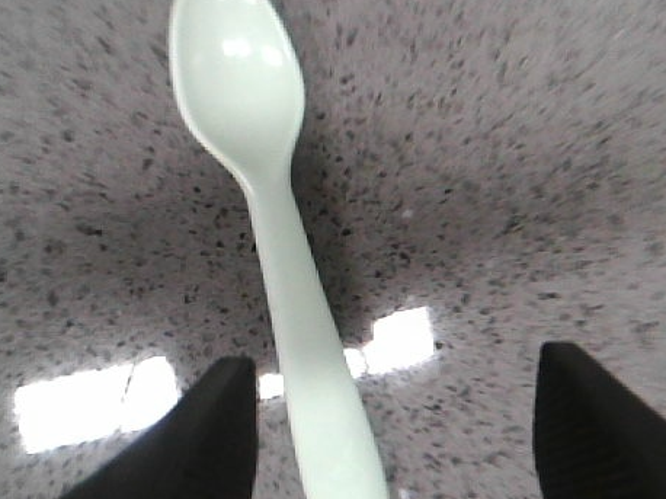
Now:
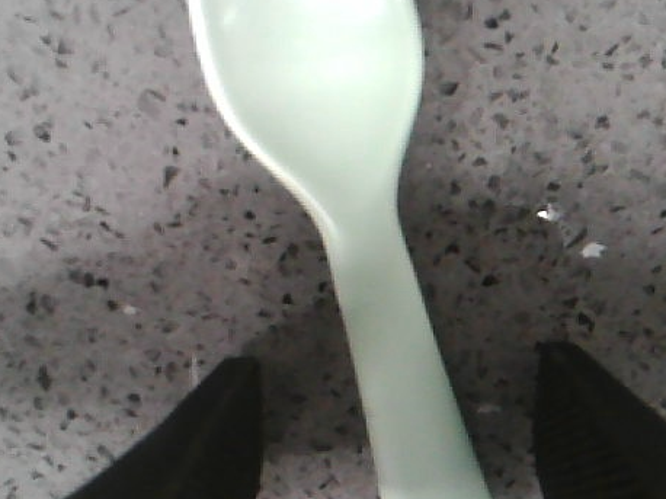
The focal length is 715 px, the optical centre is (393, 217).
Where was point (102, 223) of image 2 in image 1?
[101, 193]
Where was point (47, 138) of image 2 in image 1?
[69, 140]
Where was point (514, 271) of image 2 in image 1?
[361, 226]
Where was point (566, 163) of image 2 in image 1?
[389, 161]
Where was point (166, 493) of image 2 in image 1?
on the gripper
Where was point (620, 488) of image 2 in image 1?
on the gripper
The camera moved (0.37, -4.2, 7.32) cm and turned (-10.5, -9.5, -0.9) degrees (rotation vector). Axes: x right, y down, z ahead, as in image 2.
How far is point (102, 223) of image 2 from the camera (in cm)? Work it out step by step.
Same point in image 1: (101, 193)
Lens distortion: small
Corrected for the turn = (101, 193) rotated by (10.5, 9.5, 0.9) degrees = (228, 60)
Disparity in y = 60 - 223 = -163 px
Pixels from centre = 60 - 217 = -157 px
Depth = (focal length · move down - pixels from centre · move ahead) / disparity = (715 · (-4.2) - (-157) · 7.32) / (-163) = (-3003 - (-1149.24)) / (-163) = -1853.76 / (-163) = 11.4 cm
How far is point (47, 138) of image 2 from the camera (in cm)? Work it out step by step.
Same point in image 1: (69, 140)
Lens distortion: small
Corrected for the turn = (69, 140) rotated by (10.5, 9.5, 0.9) degrees = (197, 8)
Disparity in x = 197 - 47 = 150 px
Pixels from centre = 197 - 393 = -196 px
Depth = (focal length · move right - pixels from centre · move ahead) / disparity = (715 · 0.37 - (-196) · 7.32) / 150 = (264.55 - (-1434.72)) / 150 = 1699.27 / 150 = 11.3 cm
